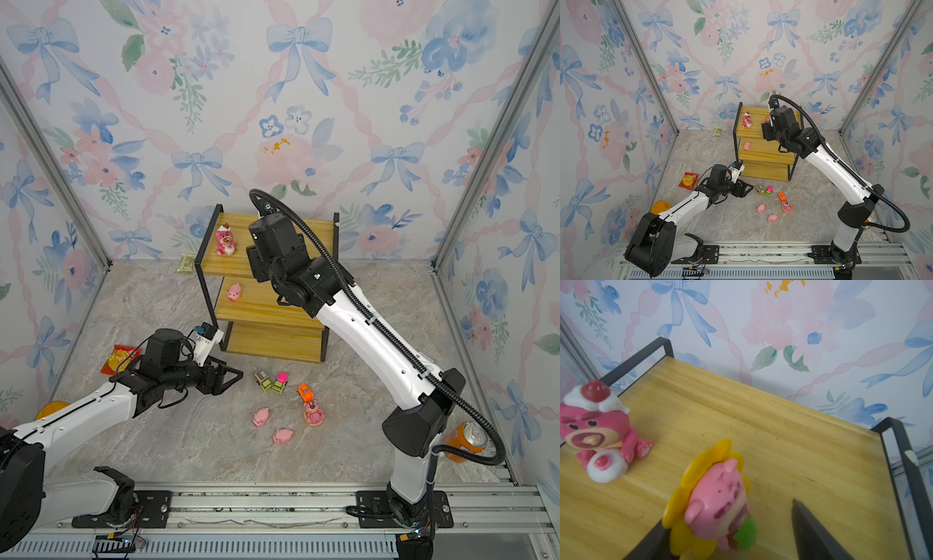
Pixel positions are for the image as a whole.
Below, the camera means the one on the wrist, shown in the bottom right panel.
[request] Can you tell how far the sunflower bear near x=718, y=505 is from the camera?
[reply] The camera is 6.6 centimeters from the sunflower bear near x=718, y=505.
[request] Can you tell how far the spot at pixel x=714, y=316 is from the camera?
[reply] The camera is 36.9 centimeters from the spot at pixel x=714, y=316.
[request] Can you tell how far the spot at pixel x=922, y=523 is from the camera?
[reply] The camera is 11.9 centimeters from the spot at pixel x=922, y=523.
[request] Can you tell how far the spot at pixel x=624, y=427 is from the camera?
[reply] The camera is 10.5 centimeters from the spot at pixel x=624, y=427.
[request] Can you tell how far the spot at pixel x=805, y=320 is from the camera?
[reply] The camera is 34.4 centimeters from the spot at pixel x=805, y=320.
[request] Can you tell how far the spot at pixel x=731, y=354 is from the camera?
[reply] The camera is 42.9 centimeters from the spot at pixel x=731, y=354.
